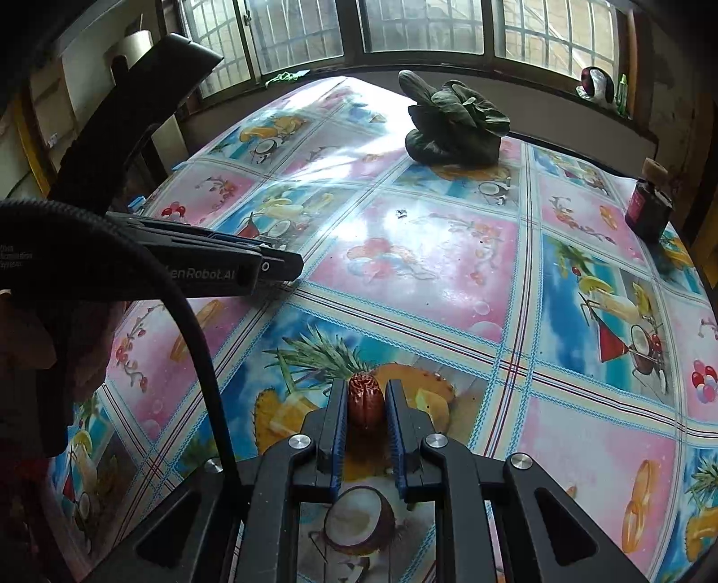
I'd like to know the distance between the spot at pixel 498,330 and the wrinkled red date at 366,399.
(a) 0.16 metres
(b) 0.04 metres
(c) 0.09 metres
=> (c)
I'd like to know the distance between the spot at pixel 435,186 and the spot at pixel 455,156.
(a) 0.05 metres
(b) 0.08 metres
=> (b)
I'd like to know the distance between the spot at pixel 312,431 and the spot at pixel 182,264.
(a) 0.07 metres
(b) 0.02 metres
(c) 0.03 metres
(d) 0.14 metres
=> (a)
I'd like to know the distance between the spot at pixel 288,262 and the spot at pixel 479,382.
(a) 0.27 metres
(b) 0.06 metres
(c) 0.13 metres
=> (c)
